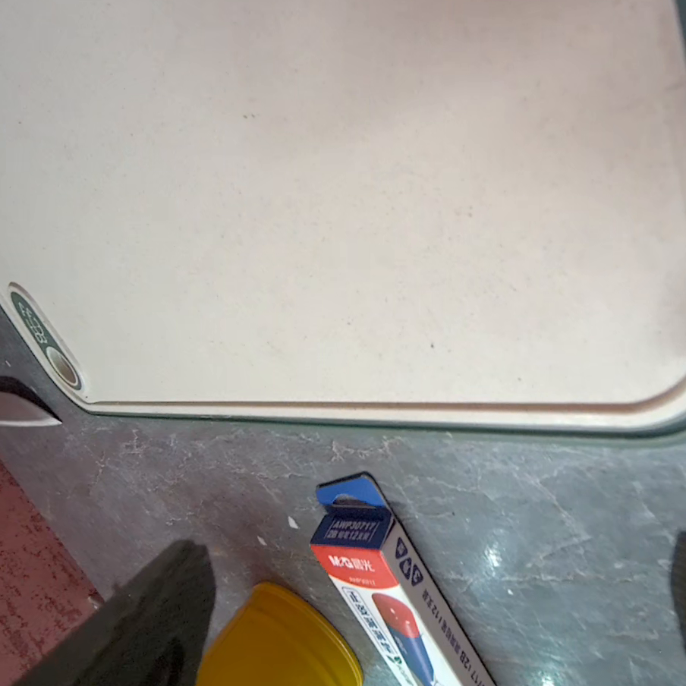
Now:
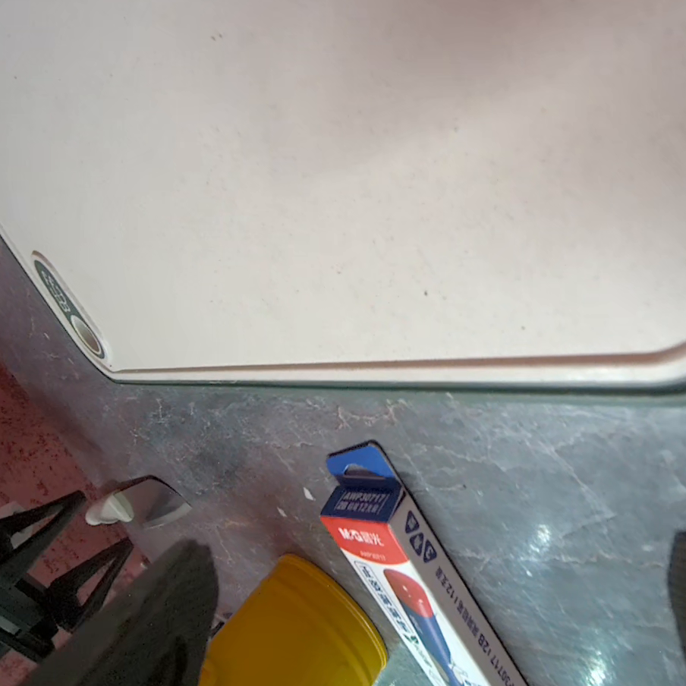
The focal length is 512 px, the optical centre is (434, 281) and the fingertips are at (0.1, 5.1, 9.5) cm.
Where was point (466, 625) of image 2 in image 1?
[449, 643]
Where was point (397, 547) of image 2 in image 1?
[387, 572]
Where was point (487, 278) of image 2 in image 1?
[490, 336]
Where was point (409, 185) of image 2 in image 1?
[424, 256]
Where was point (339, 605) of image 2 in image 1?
[317, 630]
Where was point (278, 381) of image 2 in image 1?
[276, 417]
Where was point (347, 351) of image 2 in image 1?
[350, 393]
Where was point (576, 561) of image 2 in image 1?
[554, 579]
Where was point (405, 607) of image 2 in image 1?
[391, 629]
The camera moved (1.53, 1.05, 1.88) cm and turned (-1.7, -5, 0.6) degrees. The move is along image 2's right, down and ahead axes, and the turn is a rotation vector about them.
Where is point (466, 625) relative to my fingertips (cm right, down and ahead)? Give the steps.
In image 1: (449, 643)
Lens distortion: small
With the camera's turn undone = (449, 643) rotated by (1.7, 5, -0.6) degrees = (497, 623)
Parallax in x = 497 - 466 = 31 px
Pixels from centre = 497 - 434 = 63 px
Depth = (focal length * move right - pixels from centre * move ahead) / parallax = (512 * 1.53 - 63 * 1.88) / 31 = (783.36 - 118.44) / 31 = 664.92 / 31 = 21.4 cm
Right of the camera ~ 1.3 cm
Down from the camera ~ 13.4 cm
From the fingertips = (right, down, depth) - fingertips = (1.3, 13.4, 21.4) - (0.1, 5.1, 9.5) = (1.2, 8.3, 11.9) cm
Between the fingers? no
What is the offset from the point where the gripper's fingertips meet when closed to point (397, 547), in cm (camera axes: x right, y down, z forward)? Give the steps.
In image 1: (387, 572)
Lens distortion: small
With the camera's turn undone = (387, 572) rotated by (1.7, 5, -0.6) degrees = (435, 551)
Parallax in x = 435 - 397 = 38 px
Pixels from centre = 435 - 434 = 1 px
Depth = (focal length * move right - pixels from centre * move ahead) / parallax = (512 * 1.53 - 1 * 1.88) / 38 = (783.36 - 1.88) / 38 = 781.48 / 38 = 20.6 cm
Right of the camera ~ -1.5 cm
Down from the camera ~ 10.0 cm
From the fingertips = (right, down, depth) - fingertips = (-1.5, 10.0, 20.6) - (0.1, 5.1, 9.5) = (-1.6, 4.9, 11.1) cm
Between the fingers? no
